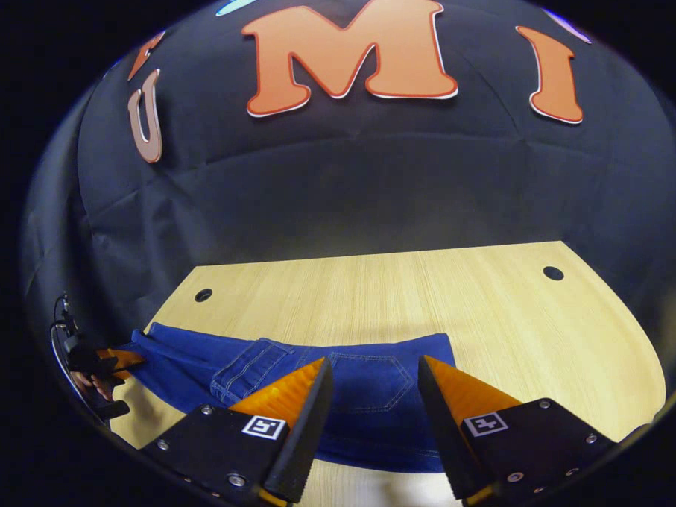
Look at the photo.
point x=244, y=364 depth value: 27.4 centimeters
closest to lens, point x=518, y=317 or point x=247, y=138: point x=518, y=317
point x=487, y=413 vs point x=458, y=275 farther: point x=458, y=275
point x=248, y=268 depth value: 57.4 centimeters
